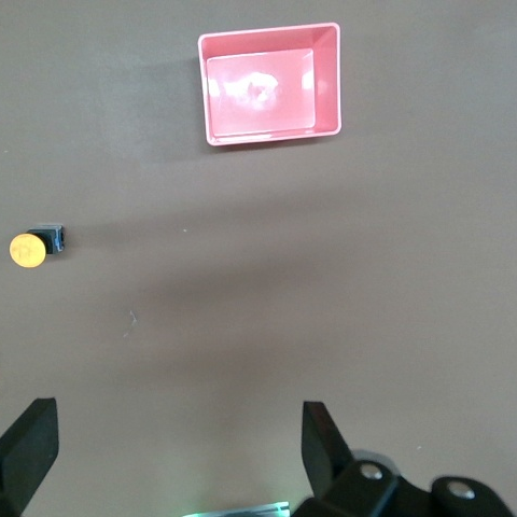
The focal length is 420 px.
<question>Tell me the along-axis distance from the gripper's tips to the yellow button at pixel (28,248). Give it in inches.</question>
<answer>approx. 12.0 in</answer>
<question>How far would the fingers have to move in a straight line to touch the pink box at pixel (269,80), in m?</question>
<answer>approx. 0.434 m</answer>
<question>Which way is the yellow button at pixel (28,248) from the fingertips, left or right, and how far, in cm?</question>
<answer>left: 19.0 cm</answer>
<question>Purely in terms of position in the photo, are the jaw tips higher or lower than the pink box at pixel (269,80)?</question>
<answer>lower</answer>
